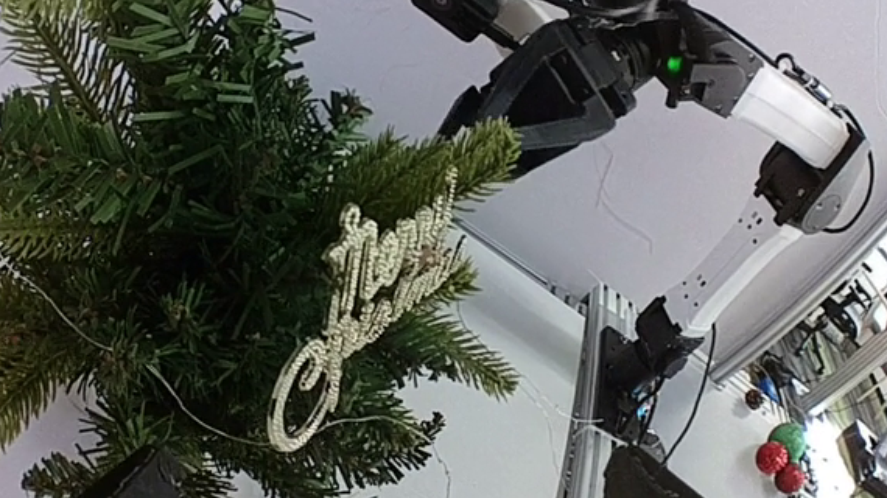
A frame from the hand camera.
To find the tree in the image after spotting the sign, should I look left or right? Left
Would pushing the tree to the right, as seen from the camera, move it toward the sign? Yes
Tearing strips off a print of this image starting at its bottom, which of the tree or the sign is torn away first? The sign
